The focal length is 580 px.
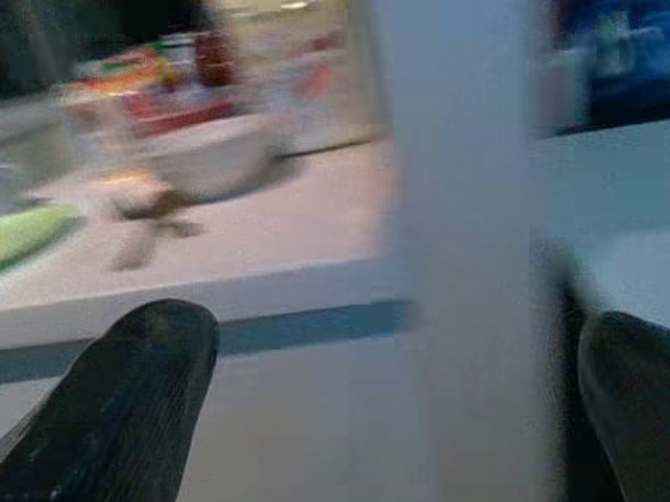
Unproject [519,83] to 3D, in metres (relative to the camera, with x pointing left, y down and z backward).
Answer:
(-0.102, -0.092, -0.317)

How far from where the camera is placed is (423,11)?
0.307m

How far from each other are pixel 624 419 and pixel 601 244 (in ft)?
1.545

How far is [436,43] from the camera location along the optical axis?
31.3cm

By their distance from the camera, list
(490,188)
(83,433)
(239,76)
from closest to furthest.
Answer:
(83,433) < (490,188) < (239,76)

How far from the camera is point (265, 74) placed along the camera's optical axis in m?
0.694

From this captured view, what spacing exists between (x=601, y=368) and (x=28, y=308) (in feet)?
1.444

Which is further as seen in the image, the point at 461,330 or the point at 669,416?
the point at 461,330

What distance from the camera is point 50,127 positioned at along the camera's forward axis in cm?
79.4

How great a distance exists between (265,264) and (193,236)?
0.414 ft

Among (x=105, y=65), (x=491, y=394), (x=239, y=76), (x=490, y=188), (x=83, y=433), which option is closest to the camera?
(x=83, y=433)

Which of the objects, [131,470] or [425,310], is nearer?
[131,470]

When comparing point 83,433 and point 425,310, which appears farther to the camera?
point 425,310

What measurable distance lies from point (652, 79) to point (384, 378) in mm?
794

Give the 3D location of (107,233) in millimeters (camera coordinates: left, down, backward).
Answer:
(222, -17, -568)

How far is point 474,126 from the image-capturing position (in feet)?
1.083

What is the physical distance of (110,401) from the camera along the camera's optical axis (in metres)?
0.066

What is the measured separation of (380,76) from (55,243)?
0.399 m

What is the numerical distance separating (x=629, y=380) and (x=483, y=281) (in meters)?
0.297

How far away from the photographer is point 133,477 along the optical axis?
67 millimetres

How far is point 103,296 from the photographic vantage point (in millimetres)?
423

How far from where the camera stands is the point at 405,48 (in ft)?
1.037

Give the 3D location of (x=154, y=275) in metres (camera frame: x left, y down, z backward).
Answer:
(0.136, 0.019, -0.437)
